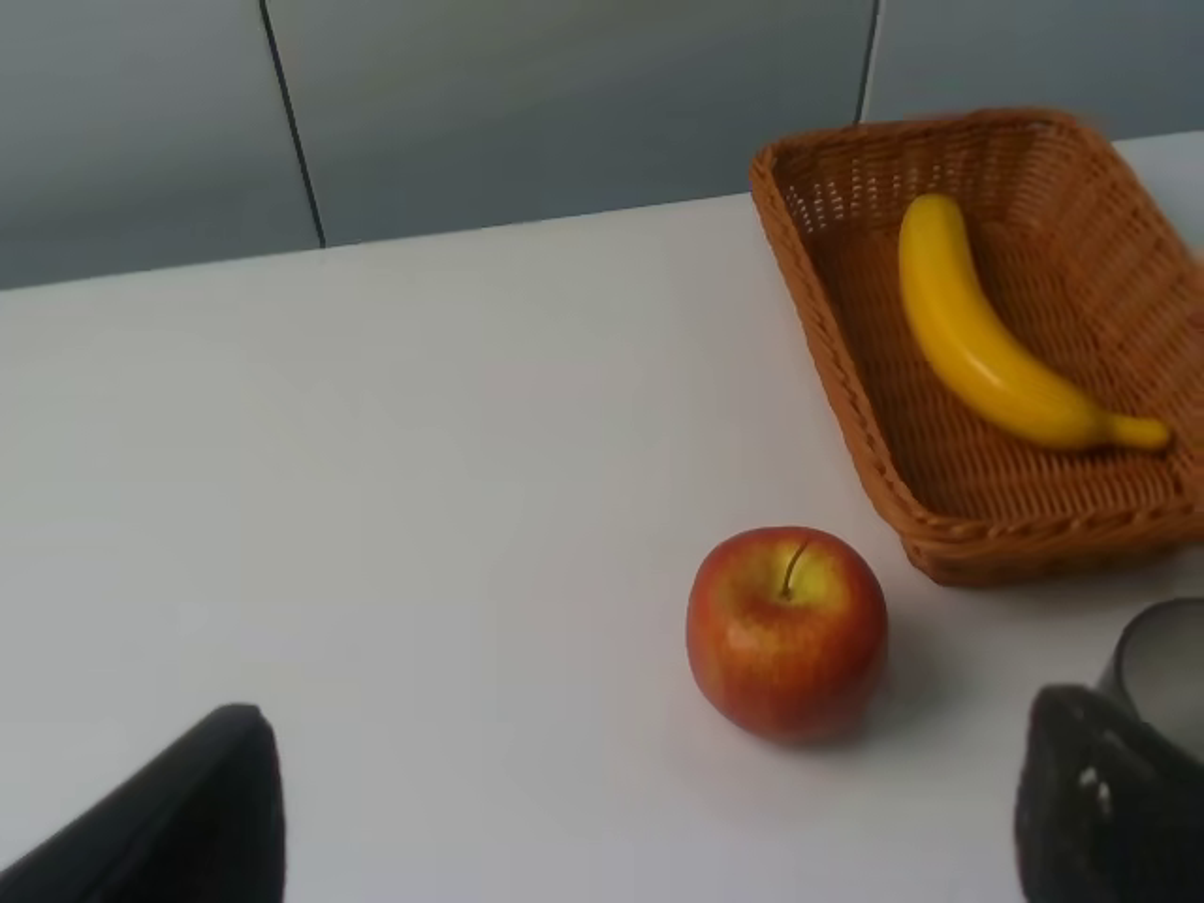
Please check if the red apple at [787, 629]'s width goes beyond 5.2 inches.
no

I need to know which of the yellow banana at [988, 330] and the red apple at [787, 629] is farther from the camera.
yellow banana

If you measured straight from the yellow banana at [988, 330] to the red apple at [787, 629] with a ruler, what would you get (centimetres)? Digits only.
21.4

